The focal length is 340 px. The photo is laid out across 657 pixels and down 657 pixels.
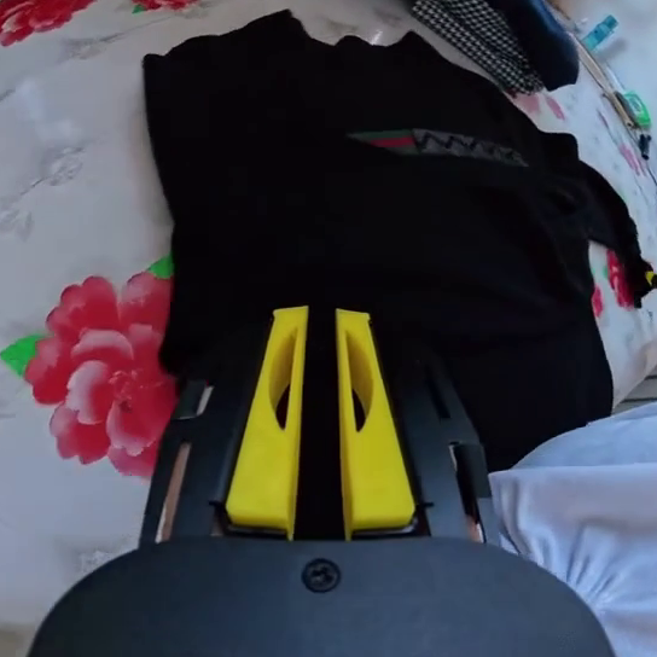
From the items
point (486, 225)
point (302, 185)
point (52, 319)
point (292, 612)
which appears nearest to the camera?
point (292, 612)

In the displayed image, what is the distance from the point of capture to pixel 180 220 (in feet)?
0.709

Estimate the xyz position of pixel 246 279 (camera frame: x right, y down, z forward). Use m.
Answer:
(-0.055, -0.032, 0.222)

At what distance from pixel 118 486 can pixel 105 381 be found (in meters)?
0.069

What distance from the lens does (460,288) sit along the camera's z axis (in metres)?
0.283

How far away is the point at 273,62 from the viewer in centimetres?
26.5

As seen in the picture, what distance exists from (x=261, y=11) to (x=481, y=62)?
0.378 meters

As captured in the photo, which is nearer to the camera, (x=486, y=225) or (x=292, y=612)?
(x=292, y=612)

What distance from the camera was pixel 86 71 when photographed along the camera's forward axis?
206 millimetres

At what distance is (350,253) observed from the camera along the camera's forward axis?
250 millimetres

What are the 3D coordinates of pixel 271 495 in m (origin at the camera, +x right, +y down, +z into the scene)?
(-0.012, 0.035, 0.065)

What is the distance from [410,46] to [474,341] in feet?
1.315

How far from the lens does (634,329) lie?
0.507 meters

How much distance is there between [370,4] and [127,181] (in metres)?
0.463

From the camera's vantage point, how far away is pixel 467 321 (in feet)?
0.923

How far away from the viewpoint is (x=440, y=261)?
0.914 feet

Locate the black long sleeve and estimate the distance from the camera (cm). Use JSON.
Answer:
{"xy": [361, 205], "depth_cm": 26.8}

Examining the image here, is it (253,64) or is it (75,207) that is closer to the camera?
(75,207)
